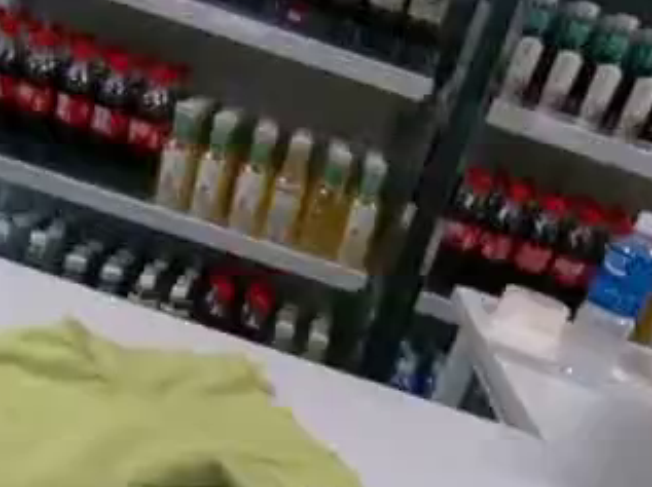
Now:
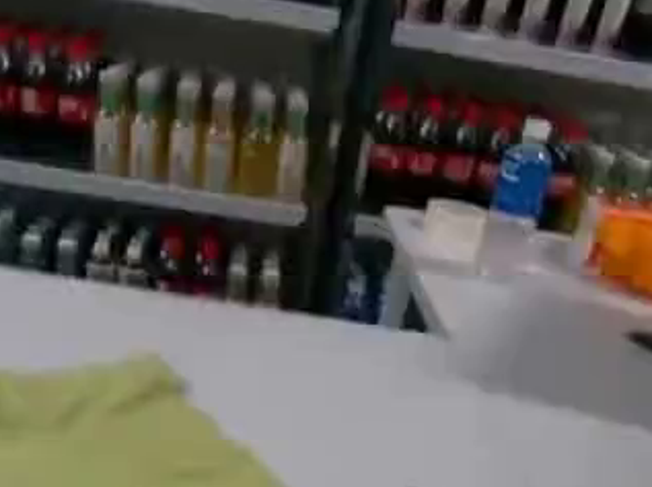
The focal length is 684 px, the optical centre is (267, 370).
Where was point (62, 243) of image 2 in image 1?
[107, 269]
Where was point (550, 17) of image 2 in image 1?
[651, 119]
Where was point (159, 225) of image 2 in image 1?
[209, 268]
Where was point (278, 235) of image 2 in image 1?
[330, 299]
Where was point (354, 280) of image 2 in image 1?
[404, 359]
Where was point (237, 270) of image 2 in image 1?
[285, 327]
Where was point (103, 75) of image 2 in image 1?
[181, 106]
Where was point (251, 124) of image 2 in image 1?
[324, 180]
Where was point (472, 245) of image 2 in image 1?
[552, 340]
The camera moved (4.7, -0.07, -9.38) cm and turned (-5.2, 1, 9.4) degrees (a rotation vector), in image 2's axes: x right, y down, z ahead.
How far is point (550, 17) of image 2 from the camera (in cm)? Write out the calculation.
Same point in image 1: (651, 119)
Lens distortion: small
With the camera's turn undone = (651, 119) rotated by (5.2, -1, -9.4) degrees = (599, -13)
Disparity in x = 599 - 550 = 49 px
Pixels from centre = 599 - 267 = 332 px
Depth = (focal length * move right - pixels from centre * move ahead) / disparity = (684 * 4.7 - 332 * (-9.38)) / 49 = (3214.8 - (-3114.16)) / 49 = 6328.96 / 49 = 129.2 cm
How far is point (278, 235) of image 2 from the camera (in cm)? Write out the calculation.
Same point in image 1: (330, 299)
Lens distortion: small
With the camera's turn undone = (330, 299) rotated by (5.2, -1, -9.4) degrees = (301, 227)
Disparity in x = 301 - 278 = 23 px
Pixels from centre = 301 - 267 = 34 px
Depth = (focal length * move right - pixels from centre * move ahead) / disparity = (684 * 4.7 - 34 * (-9.38)) / 23 = (3214.8 - (-318.92)) / 23 = 3533.72 / 23 = 153.6 cm
